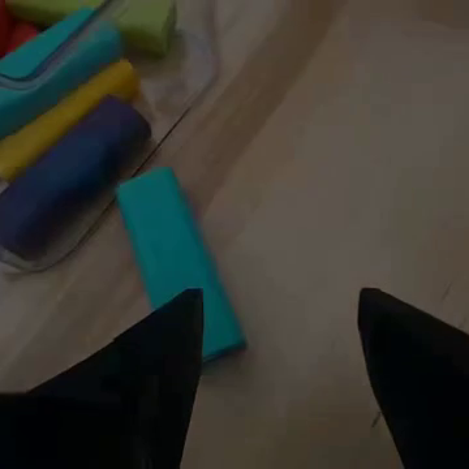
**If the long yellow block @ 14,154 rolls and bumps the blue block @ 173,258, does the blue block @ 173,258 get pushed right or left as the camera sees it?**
right

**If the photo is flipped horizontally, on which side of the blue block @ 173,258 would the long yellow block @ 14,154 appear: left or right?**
right

